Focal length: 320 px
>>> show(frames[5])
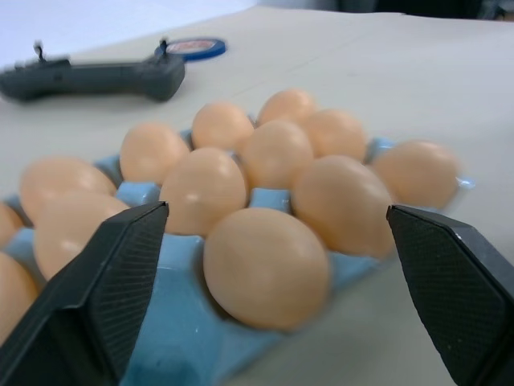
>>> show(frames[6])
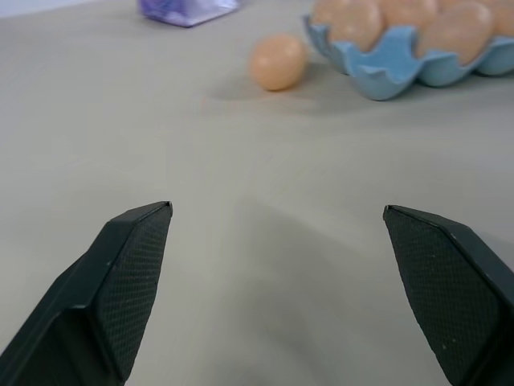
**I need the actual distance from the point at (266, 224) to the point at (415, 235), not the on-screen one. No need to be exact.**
about 8 centimeters

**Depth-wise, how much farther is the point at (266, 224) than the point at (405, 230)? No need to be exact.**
about 6 centimeters

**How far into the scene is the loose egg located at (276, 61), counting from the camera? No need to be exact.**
about 23 centimeters

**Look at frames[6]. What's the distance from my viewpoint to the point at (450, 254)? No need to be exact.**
about 7 centimeters

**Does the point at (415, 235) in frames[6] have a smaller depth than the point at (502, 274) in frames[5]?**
no

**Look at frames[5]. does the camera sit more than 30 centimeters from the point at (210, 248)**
no

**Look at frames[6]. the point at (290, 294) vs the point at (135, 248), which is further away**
the point at (290, 294)

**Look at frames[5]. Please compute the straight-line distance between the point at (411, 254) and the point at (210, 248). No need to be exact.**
about 7 centimeters

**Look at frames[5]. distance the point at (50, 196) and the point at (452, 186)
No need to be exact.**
about 20 centimeters

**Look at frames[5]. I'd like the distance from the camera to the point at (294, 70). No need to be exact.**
about 43 centimeters

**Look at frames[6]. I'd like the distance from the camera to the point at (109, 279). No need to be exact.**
about 6 centimeters

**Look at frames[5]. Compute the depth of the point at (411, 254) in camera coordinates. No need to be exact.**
about 9 centimeters

